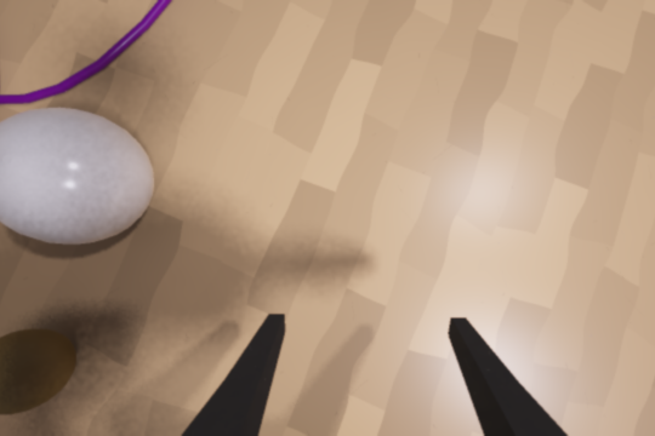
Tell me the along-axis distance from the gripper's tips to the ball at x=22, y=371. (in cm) 0.9
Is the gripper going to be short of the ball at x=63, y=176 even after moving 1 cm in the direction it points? yes
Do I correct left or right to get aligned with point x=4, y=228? left
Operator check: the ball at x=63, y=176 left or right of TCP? left
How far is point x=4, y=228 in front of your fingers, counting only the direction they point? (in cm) 6.8
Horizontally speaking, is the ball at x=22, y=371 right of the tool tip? no
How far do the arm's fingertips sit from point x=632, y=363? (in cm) 19.1
